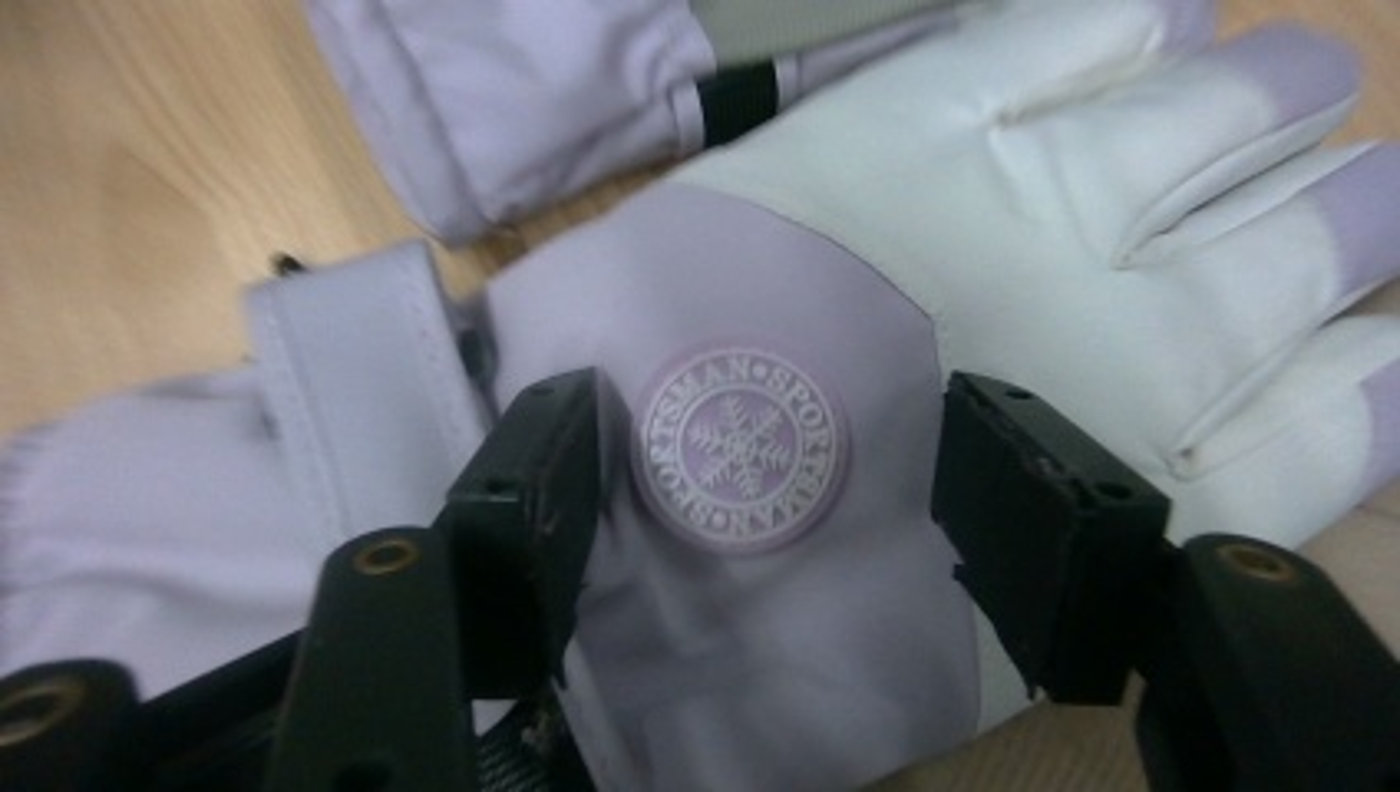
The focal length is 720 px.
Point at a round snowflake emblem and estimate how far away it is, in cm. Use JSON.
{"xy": [744, 450], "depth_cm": 9.2}
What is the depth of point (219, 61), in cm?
15.5
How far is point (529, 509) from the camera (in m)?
0.067
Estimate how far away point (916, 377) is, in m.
0.098
